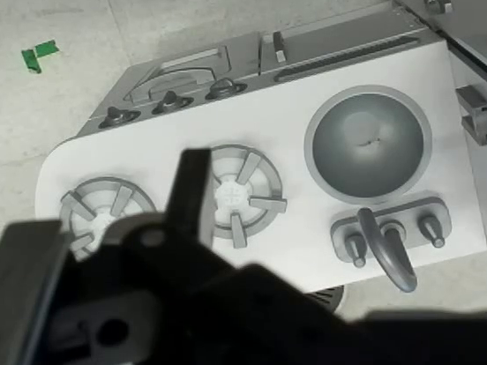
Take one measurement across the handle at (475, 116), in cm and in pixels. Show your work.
Real size ≈ 6.9 cm
Edges: (469, 86), (481, 145)
Size in pixels = sqrt((481 - 469)^2 + (145 - 86)^2) = 60 px
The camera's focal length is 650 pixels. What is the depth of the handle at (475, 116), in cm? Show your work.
Depth = focal length * real size / size in pixels = 650 * 6.9 / 60 = 74.8 cm
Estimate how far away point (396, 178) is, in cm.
86.4
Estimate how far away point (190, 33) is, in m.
1.273
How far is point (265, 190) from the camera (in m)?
0.853
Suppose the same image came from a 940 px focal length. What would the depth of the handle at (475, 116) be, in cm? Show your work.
Depth = focal length * real size / size in pixels = 940 * 6.9 / 60 = 108.1 cm
